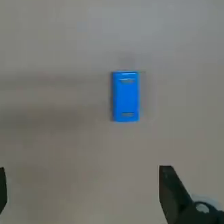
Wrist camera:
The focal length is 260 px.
(1) Find the distance between the blue eraser at (126,96) and the camera.
Solution: 0.558 metres
(2) Sideways distance, fingertips to the blue eraser at (126,96)?
Solution: Right 0.065 metres
